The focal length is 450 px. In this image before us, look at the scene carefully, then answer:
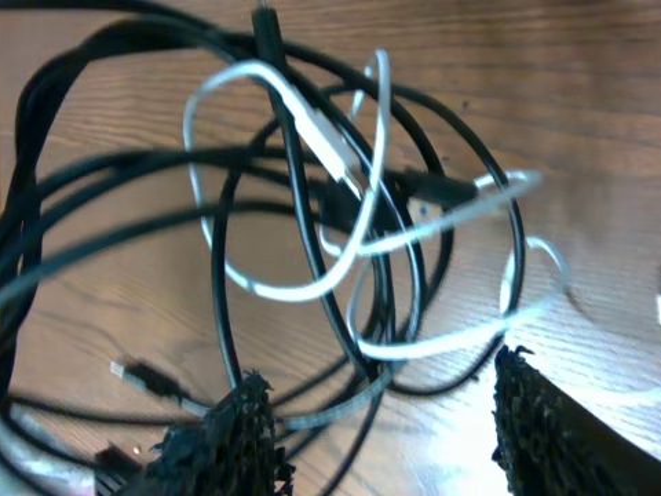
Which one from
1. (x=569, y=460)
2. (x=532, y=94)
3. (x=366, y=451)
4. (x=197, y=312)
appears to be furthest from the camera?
(x=197, y=312)

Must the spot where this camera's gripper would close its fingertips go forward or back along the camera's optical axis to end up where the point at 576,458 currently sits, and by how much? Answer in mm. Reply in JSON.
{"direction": "back", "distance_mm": 35}

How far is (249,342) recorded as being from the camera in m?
0.42

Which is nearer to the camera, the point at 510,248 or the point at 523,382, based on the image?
the point at 523,382

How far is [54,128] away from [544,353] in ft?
2.18

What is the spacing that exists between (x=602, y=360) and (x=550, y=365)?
29 mm

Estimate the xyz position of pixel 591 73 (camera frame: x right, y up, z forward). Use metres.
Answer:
(0.138, 0.092, 0.224)

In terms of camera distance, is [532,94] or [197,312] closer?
[532,94]

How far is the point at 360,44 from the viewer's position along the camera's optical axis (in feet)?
1.03

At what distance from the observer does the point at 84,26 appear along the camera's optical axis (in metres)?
0.56

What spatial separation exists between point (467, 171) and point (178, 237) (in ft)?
1.03

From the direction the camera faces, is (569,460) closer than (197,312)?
Yes

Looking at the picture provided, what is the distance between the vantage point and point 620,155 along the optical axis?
21.9cm

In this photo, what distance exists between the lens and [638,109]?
21.2 centimetres

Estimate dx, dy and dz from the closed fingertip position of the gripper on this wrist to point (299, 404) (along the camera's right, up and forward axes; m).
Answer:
(-0.034, -0.098, 0.289)

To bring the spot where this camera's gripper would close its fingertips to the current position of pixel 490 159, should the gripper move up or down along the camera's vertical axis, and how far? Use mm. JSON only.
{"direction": "up", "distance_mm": 84}

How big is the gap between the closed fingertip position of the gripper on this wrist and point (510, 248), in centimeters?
19.5

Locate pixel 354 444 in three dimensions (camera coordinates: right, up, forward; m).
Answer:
(0.019, -0.147, 0.335)

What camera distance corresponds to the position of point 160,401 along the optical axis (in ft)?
1.72

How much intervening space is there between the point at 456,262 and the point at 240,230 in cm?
20.8

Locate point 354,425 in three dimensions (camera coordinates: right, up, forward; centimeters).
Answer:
(1.9, -13.7, 34.7)

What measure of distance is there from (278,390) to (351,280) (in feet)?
0.44

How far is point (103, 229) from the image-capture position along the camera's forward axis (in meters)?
0.57

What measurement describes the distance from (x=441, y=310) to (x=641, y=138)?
0.494 ft

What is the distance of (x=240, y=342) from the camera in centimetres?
42.5

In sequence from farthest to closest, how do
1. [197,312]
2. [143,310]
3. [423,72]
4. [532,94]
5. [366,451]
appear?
[143,310]
[197,312]
[366,451]
[423,72]
[532,94]

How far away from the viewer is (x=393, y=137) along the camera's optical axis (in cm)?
30.2
